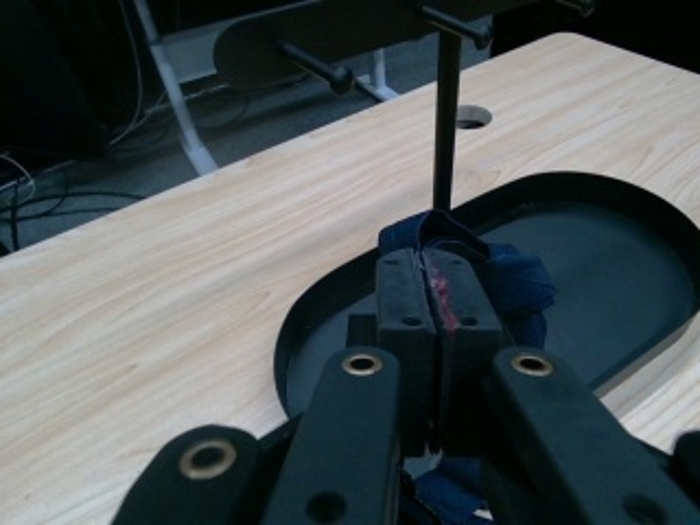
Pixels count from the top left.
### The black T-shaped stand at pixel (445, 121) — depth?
Approximately 26.4 centimetres

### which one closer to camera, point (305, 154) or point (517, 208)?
Point (517, 208)

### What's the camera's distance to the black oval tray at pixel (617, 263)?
Approximately 32.8 centimetres

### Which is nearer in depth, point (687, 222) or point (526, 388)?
Point (526, 388)

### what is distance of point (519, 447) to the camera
Approximately 6.1 centimetres

